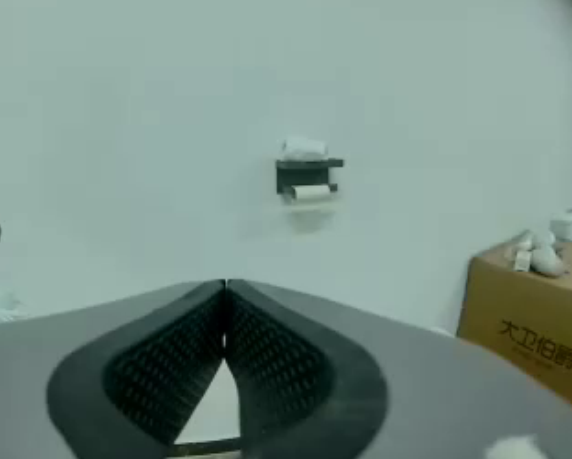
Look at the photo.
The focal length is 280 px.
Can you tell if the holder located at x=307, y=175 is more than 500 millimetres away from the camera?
yes
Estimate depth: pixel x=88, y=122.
545 millimetres
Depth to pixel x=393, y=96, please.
813 millimetres
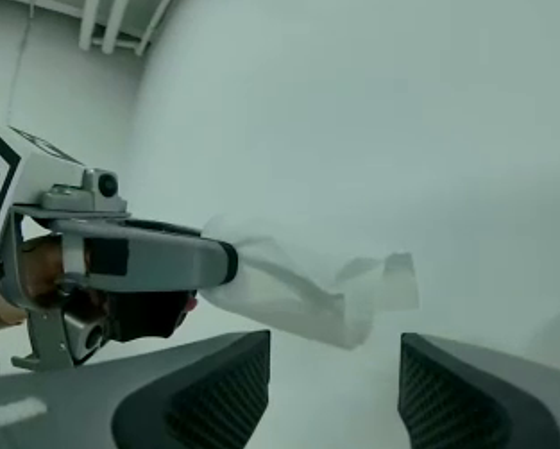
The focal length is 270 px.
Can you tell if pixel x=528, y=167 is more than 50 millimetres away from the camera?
yes
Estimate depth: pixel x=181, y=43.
861 millimetres
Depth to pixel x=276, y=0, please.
398 millimetres
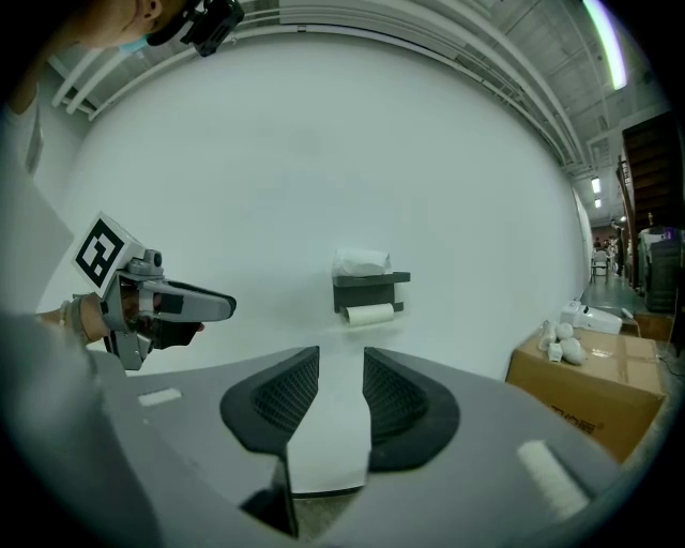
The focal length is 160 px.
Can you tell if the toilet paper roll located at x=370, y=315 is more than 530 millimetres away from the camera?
no
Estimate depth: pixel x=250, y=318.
341 millimetres
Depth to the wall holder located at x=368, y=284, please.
333 millimetres
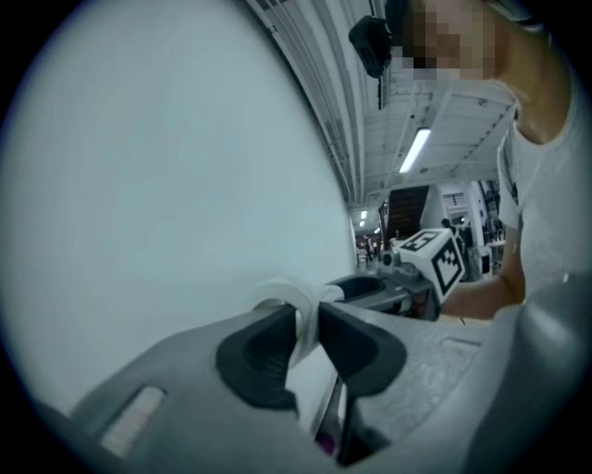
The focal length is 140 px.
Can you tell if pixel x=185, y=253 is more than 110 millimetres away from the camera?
yes
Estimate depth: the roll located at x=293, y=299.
100 millimetres
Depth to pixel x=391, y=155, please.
2204 millimetres
